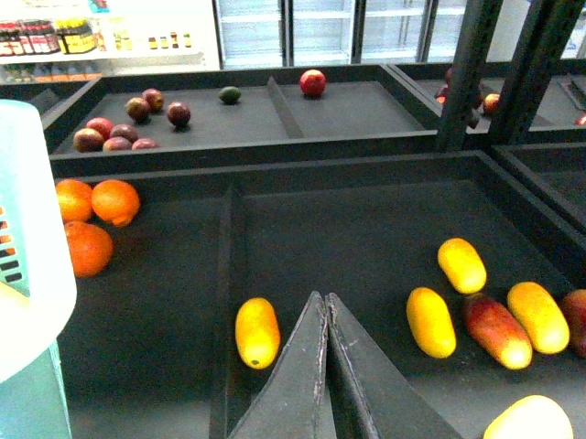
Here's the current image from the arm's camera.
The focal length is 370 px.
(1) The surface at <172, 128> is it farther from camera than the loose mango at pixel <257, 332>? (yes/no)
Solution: Yes.
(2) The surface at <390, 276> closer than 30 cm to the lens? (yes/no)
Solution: No.
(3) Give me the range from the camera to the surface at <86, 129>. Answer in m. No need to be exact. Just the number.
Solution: 1.05
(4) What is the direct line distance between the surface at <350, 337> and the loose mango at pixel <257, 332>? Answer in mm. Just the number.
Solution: 454
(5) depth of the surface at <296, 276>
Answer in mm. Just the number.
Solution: 664
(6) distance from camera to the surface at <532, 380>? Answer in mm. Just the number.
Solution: 483
